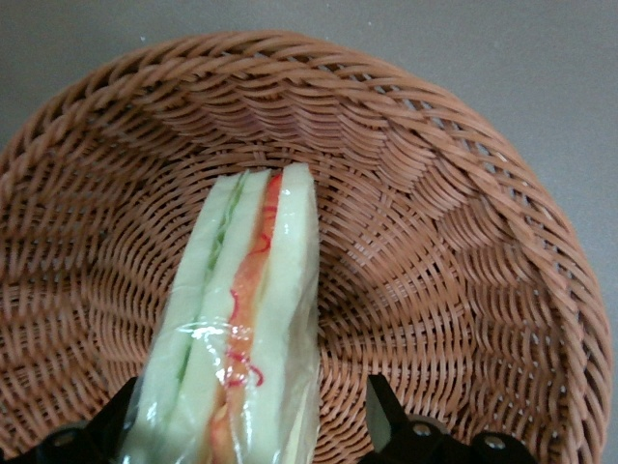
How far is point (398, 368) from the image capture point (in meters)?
0.193

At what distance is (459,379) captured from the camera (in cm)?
19.1

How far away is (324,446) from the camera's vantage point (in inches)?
8.37

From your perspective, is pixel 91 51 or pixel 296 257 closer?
pixel 296 257

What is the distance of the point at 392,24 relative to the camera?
0.176m

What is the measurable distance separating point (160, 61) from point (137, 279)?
0.119 meters

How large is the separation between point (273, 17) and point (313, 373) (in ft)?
0.550

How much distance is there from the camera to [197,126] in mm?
169

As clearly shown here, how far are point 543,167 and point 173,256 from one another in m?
0.191

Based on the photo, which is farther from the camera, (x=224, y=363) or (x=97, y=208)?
(x=97, y=208)

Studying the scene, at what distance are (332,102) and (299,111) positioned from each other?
0.017 meters

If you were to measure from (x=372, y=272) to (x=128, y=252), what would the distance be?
0.132 m

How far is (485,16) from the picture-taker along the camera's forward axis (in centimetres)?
16.9

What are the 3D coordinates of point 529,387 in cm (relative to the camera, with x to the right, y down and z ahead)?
(9.4, 6.5, 16.1)

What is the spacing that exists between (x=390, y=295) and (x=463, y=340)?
0.148ft

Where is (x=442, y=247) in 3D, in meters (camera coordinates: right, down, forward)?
(0.062, 0.005, 0.178)

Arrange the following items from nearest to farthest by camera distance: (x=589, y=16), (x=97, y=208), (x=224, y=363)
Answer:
(x=224, y=363) < (x=589, y=16) < (x=97, y=208)

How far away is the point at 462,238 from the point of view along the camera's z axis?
0.544 feet

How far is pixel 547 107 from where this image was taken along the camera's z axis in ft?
0.568

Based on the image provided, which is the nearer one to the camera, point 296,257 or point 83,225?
point 296,257

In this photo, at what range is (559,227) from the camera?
0.421 feet

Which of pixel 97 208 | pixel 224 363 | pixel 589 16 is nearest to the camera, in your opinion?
pixel 224 363

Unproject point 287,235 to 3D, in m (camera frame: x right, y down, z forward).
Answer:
(-0.009, -0.001, 0.142)
